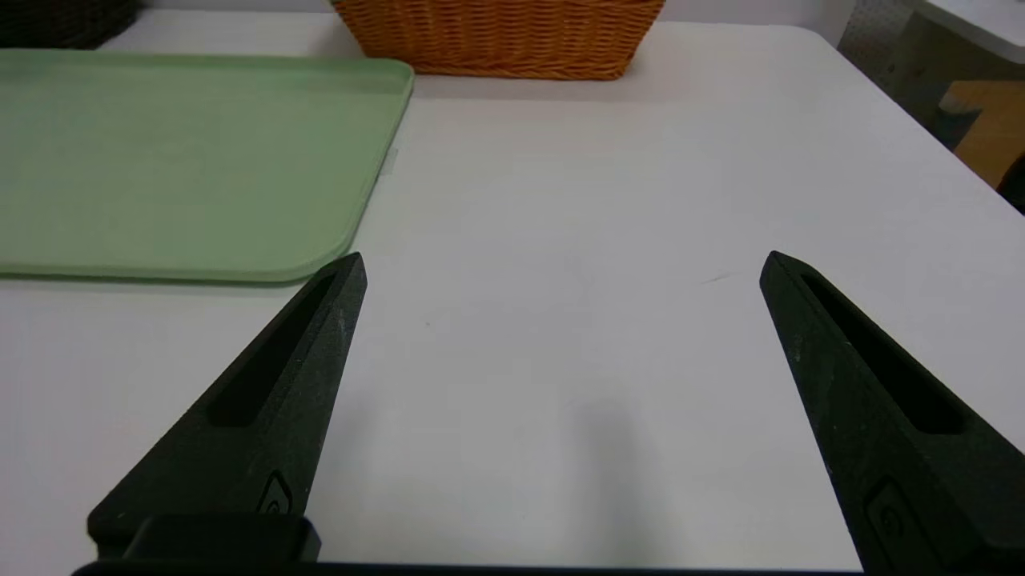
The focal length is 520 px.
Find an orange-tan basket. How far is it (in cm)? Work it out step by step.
Pixel: (514, 38)
Opposite edges: (357, 40), (641, 40)
Span in the image = 641 - 357 = 284 px
Real span: about 23.1 cm
Depth = focal length * real span / span in the image = 520 * 23.1 / 284 = 42.3 cm
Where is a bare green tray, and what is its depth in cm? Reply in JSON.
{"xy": [190, 162], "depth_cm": 33.9}
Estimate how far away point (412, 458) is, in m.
0.20
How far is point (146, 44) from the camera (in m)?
0.49
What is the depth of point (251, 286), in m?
0.26
